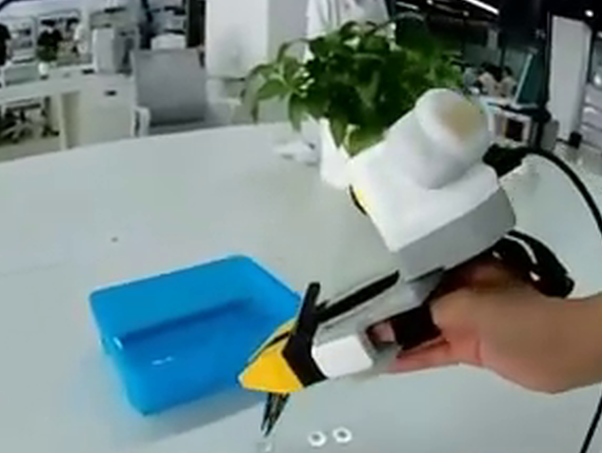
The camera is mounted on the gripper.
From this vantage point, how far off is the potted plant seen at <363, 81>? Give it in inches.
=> It's 27.1 inches away.
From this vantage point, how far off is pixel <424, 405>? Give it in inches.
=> It's 14.0 inches away.
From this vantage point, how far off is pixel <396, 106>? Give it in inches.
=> It's 28.7 inches away.
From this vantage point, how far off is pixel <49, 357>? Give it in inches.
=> It's 13.7 inches away.
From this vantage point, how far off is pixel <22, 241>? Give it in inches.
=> It's 21.5 inches away.
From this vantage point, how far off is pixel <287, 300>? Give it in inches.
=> It's 15.9 inches away.
